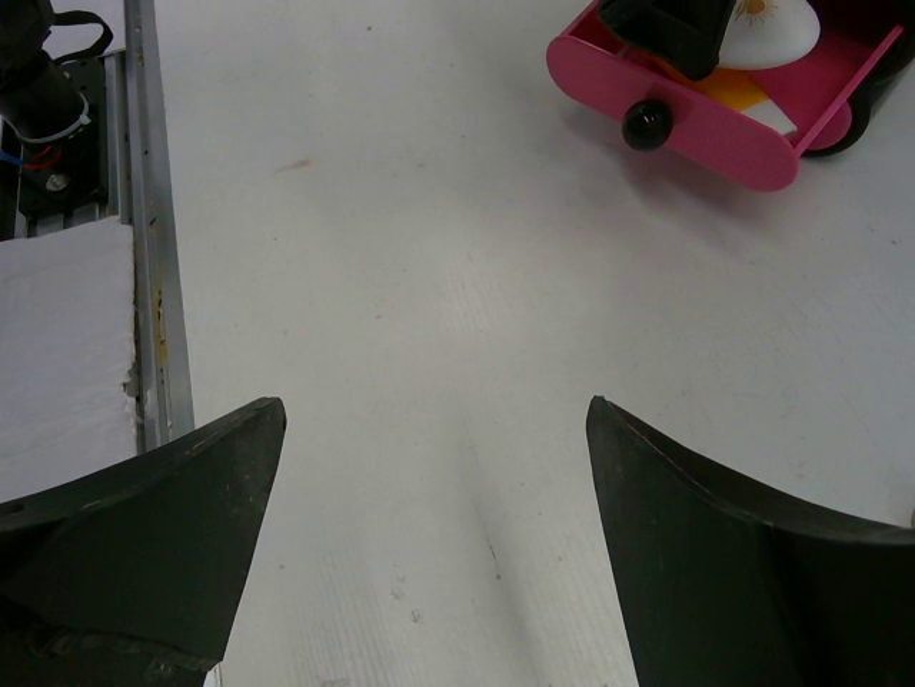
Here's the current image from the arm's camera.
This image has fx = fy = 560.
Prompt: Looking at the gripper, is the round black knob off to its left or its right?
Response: Easy: right.

